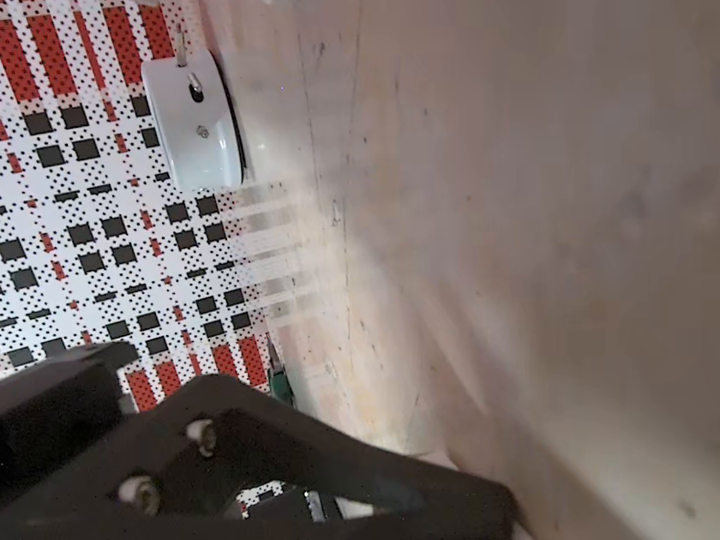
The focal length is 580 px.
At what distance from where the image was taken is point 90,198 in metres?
0.695

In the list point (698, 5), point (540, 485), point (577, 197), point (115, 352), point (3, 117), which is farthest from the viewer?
point (3, 117)

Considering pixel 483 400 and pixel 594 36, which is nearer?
pixel 594 36

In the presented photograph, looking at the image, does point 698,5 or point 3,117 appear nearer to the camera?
point 698,5

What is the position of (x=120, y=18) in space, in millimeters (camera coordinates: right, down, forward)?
(-240, -239, 667)

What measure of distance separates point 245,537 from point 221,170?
355 millimetres

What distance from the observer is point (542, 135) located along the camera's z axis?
6.8 cm

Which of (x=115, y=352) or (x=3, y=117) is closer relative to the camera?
(x=115, y=352)

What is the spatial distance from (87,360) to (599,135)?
121 mm

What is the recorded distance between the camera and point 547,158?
0.068m

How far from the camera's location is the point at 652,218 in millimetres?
53

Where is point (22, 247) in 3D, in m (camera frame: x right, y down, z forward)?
(-0.358, -0.018, 0.687)

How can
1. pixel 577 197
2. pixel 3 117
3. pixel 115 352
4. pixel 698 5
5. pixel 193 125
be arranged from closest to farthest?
pixel 698 5 → pixel 577 197 → pixel 115 352 → pixel 193 125 → pixel 3 117

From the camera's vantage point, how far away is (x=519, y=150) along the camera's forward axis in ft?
0.242

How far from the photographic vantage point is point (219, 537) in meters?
0.090

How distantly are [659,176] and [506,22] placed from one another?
2.9cm

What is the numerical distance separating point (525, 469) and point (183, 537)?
5.6 centimetres

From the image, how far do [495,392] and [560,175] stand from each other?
46 millimetres

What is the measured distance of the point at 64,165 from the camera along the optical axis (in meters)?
0.681

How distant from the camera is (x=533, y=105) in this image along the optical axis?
0.069 metres

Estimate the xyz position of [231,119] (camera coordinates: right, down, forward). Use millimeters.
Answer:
(-81, -90, 409)

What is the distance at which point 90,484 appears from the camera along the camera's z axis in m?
0.099

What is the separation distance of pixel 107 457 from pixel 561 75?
0.096 metres
